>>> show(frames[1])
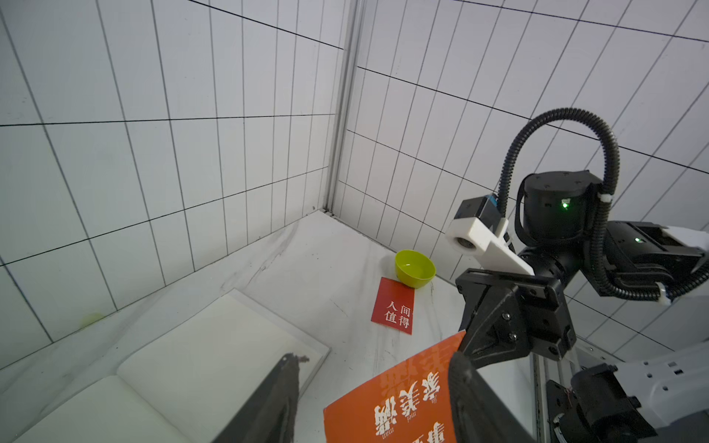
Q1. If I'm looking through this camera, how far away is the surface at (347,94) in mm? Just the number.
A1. 744

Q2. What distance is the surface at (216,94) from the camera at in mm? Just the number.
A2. 455

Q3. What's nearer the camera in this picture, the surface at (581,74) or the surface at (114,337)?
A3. surface at (114,337)

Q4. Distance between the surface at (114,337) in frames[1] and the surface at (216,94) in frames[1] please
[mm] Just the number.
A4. 417

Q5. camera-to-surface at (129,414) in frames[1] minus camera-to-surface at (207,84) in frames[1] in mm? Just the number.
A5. -122

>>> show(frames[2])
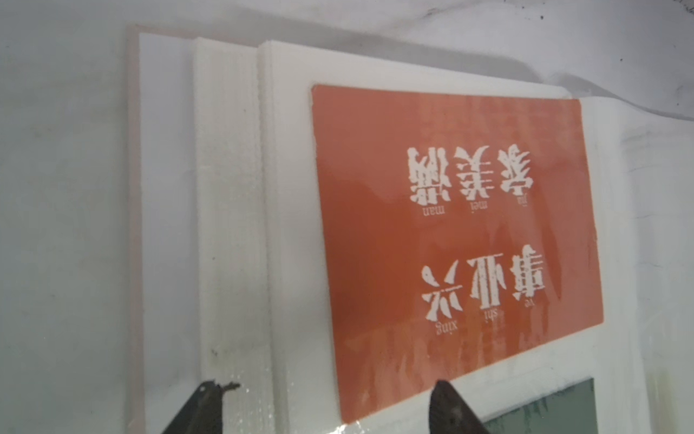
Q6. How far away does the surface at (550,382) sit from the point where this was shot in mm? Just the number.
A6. 164

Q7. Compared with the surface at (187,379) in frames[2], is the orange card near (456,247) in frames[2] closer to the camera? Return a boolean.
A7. false

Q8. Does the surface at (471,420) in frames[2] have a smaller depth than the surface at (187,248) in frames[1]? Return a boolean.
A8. true

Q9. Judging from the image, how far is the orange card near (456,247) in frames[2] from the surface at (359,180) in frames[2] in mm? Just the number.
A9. 46

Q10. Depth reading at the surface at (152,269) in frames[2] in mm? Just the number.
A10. 104

